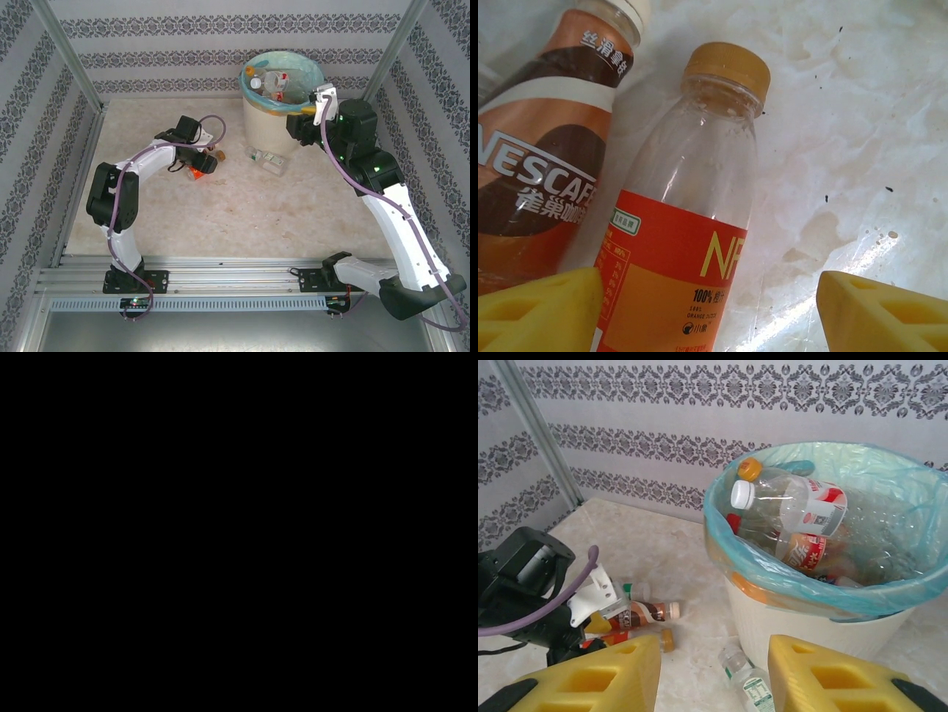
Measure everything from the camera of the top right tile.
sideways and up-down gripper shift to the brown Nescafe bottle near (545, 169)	Left 0.059 m, up 0.030 m.
